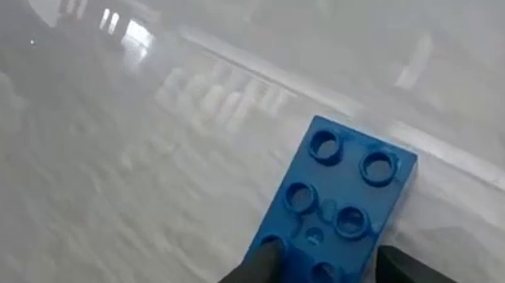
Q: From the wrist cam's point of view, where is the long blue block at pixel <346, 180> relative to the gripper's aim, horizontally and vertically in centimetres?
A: That's 0.4 centimeters right and 2.1 centimeters up.
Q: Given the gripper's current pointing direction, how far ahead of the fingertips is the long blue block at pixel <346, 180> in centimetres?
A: Roughly 0.8 centimeters ahead of the tips.
